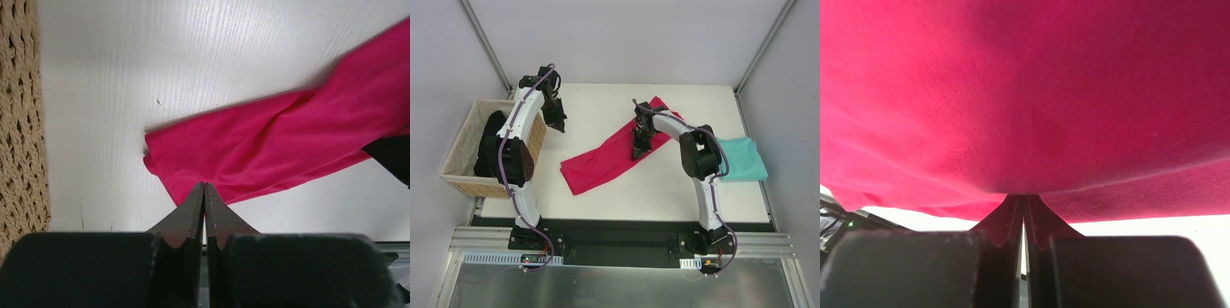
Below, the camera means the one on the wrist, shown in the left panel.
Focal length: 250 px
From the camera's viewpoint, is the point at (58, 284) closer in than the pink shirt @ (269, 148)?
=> Yes.
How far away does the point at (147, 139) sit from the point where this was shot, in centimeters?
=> ~28.9cm.
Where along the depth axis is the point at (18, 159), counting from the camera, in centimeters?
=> ~22.0cm.
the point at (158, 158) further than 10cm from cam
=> Yes.
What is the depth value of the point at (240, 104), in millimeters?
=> ~285mm.
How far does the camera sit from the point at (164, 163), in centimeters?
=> ~30.9cm.
